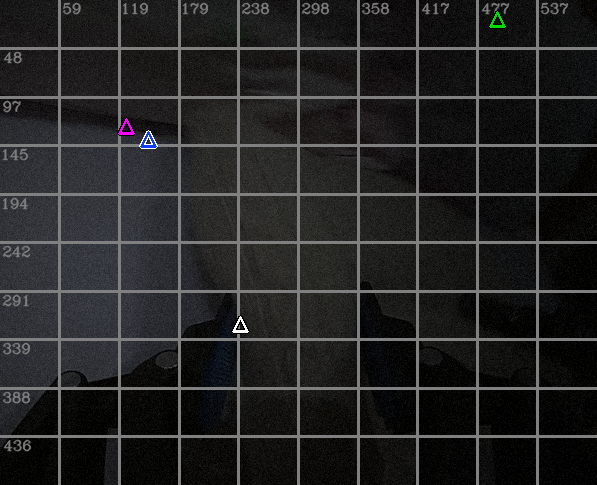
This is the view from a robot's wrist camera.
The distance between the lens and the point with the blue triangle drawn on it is 7.4 inches.
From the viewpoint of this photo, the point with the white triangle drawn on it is 4.3 inches away.
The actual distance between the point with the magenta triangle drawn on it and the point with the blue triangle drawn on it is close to 0.7 inches.
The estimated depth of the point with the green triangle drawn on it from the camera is 8.2 inches.
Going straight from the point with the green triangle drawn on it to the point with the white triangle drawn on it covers 11.8 inches.
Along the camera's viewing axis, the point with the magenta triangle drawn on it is 7.2 inches out.
